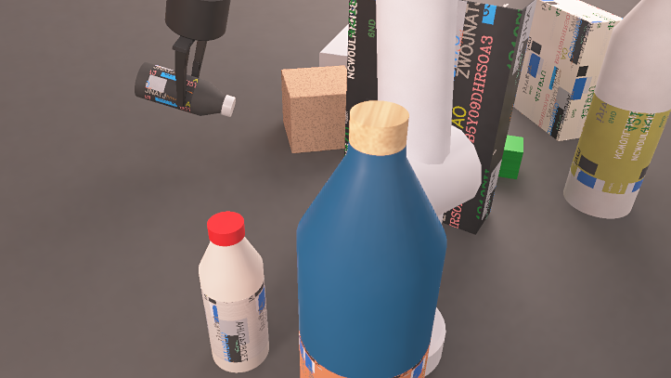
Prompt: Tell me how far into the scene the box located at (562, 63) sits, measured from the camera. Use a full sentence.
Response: Seen from the camera, the box located at (562, 63) lies at a depth of 845 millimetres.

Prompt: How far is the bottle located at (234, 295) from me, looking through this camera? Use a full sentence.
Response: From where the picture was taken, the bottle located at (234, 295) is about 452 millimetres away.

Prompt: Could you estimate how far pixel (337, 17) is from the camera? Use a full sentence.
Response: Looking through the camera, pixel (337, 17) is about 1422 millimetres away.

